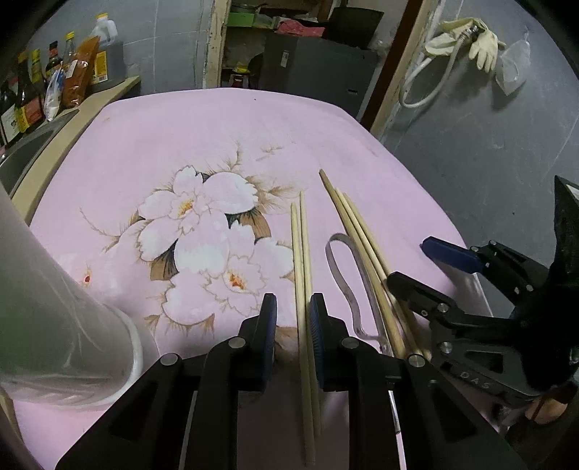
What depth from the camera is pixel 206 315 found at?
115 mm

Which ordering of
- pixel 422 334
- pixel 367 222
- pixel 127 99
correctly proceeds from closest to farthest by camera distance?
pixel 422 334, pixel 367 222, pixel 127 99

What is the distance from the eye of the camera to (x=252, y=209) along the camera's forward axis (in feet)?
0.555

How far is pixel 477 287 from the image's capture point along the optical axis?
15.5cm

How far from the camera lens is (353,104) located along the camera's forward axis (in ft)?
3.462

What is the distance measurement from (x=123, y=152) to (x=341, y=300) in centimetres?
26.3

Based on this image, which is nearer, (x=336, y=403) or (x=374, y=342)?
(x=336, y=403)

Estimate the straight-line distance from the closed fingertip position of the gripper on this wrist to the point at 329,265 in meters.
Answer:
0.041

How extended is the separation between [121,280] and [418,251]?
0.234 m

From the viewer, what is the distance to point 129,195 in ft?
0.497

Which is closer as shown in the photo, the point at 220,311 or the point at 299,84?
the point at 220,311

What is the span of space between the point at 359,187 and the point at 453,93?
81.3cm

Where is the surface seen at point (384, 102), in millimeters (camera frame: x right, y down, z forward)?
(399, -600, 742)

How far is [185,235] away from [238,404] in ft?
0.369

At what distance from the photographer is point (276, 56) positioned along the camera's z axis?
886 millimetres

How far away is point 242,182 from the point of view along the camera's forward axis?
18.3 cm

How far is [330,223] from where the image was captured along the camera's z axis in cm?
17.9

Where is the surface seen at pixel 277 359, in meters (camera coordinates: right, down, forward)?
(-0.008, 0.064, 0.111)

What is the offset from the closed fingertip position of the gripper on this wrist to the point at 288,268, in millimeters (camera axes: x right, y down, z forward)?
(-1, -19, 17)

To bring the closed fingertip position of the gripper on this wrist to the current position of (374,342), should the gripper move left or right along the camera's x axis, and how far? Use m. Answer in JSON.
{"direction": "right", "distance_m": 0.054}

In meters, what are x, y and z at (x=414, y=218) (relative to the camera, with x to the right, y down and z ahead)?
(0.127, -0.026, 0.202)

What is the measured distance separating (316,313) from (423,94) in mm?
987

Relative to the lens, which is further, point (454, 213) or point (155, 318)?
point (454, 213)

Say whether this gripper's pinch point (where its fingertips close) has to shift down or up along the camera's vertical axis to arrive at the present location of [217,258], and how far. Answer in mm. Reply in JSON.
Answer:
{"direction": "up", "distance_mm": 25}

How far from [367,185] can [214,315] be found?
0.625ft

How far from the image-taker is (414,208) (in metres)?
0.213

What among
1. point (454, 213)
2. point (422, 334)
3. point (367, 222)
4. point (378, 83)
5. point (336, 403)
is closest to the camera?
point (336, 403)
